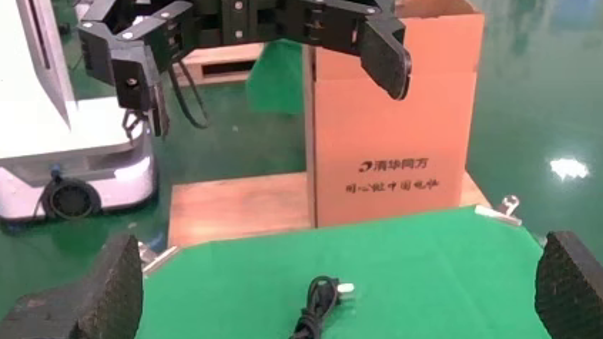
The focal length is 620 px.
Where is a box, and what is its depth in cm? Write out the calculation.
Location: (385, 143)
Edge pixels: (305, 107), (472, 102)
Apparent span = √((472 − 305)² + (107 − 102)²) = 167 px
True span ≈ 38.7 cm
Distance from the camera = focal length × true span ÷ apparent span = 620 × 38.7 ÷ 167 = 143.7 cm
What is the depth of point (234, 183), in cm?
229.4
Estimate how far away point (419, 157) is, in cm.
153.1
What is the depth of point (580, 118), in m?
2.358
